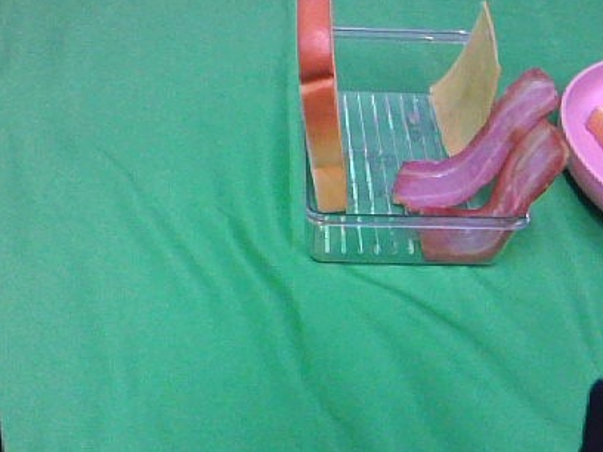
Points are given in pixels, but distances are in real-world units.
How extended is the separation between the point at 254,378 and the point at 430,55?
0.976 feet

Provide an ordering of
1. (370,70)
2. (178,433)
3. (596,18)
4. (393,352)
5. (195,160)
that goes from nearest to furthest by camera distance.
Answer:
(178,433) → (393,352) → (195,160) → (370,70) → (596,18)

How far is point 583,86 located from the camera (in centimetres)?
56.1

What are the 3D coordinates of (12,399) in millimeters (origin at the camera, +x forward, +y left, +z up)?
(386, 153, -92)

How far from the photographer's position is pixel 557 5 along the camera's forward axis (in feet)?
2.233

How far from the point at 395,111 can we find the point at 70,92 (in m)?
0.248

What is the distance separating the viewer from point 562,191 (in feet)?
1.702

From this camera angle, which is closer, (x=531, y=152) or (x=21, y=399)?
(x=21, y=399)

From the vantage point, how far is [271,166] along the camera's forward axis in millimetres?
517

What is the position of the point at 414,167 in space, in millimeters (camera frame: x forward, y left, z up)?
(510, -79, 41)

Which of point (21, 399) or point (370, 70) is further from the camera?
point (370, 70)

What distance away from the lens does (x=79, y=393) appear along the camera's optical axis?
39.0cm

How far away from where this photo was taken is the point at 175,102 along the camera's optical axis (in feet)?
1.825

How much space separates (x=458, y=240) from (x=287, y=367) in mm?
133

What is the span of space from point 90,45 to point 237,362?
320mm

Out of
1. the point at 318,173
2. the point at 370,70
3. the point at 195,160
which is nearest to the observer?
the point at 318,173

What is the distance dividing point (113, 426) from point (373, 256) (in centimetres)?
18.9

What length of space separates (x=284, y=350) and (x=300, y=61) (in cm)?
16.6

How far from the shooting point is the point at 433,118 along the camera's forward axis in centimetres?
56.2

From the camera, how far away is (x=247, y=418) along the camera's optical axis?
38.7 centimetres

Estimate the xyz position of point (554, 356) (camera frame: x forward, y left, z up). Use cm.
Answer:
(42.7, -14.7, -7.6)

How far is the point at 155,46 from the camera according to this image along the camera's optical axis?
0.601m

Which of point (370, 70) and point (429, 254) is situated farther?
point (370, 70)
